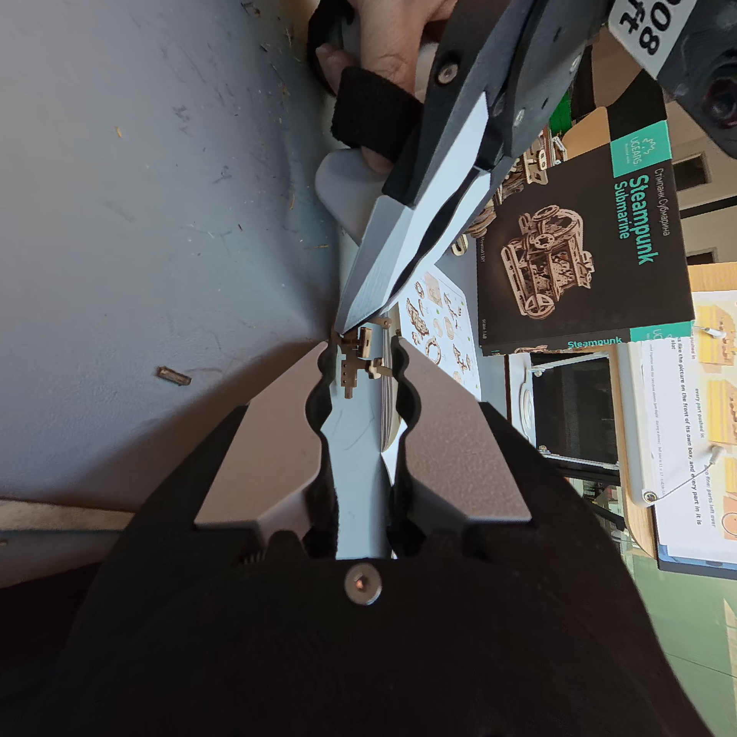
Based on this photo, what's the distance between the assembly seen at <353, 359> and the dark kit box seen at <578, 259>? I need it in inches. The real-world distance between the assembly seen at <353, 359> and the dark kit box seen at <578, 259> is approximately 11 in.
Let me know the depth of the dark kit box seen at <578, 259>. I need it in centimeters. The distance between the lens and the dark kit box seen at <578, 259> is 30 cm.
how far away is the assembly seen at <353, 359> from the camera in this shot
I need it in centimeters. The camera sees the assembly seen at <353, 359> at a depth of 15 cm.
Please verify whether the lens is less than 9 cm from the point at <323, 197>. No.
